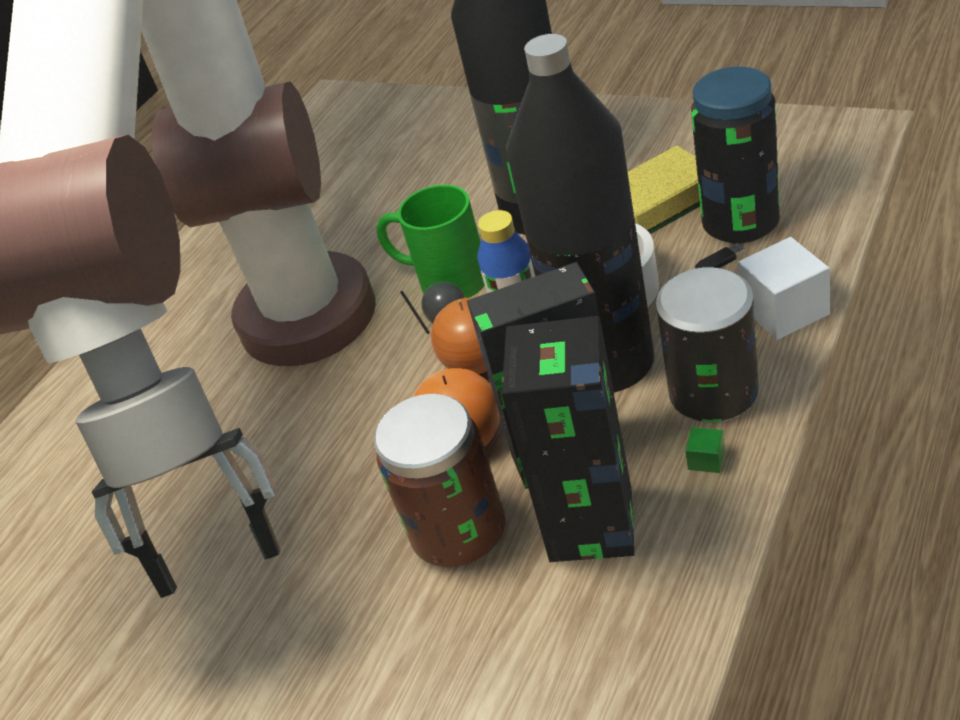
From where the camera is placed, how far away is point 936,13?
8.085 feet

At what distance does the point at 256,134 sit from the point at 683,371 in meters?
0.404

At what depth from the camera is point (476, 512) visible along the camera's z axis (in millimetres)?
838

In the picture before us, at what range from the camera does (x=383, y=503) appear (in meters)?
0.937

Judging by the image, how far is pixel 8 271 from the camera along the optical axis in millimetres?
674

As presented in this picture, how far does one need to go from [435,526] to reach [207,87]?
1.331ft

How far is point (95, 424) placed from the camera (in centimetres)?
71.3

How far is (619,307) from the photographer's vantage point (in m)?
0.913

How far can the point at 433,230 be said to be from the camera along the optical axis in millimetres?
1045

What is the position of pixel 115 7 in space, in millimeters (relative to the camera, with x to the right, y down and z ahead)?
(-239, -232, 741)

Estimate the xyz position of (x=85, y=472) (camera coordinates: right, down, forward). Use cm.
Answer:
(-36.4, 10.4, 104.1)

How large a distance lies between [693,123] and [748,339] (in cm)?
24.4

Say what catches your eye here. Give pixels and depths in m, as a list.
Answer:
- block (787, 287): 0.942 m
- box (569, 437): 0.758 m

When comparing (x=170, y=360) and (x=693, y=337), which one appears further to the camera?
(x=170, y=360)

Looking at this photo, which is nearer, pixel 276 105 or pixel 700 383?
pixel 700 383

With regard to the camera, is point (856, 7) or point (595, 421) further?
point (856, 7)

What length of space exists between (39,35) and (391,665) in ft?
1.612

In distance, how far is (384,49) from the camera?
2.893 metres
